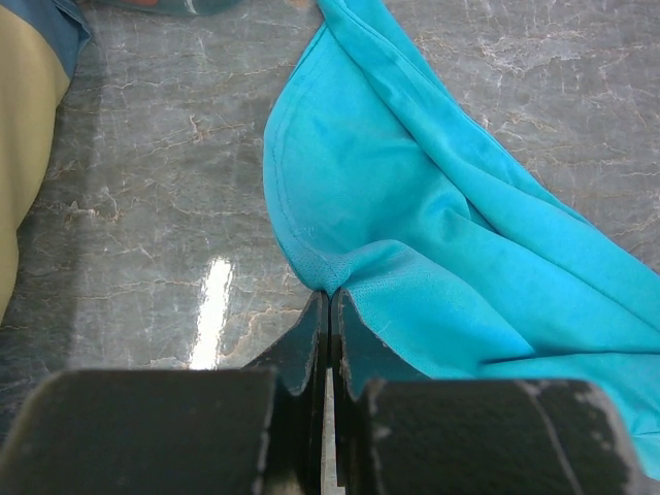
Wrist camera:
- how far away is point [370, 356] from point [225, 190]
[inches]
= 10.5
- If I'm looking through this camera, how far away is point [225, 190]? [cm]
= 32.2
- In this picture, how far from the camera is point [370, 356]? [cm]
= 8.4
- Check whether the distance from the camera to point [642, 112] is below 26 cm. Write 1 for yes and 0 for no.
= 0
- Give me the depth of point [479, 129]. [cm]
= 32.8
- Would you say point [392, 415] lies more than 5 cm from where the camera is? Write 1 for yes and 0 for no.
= 0
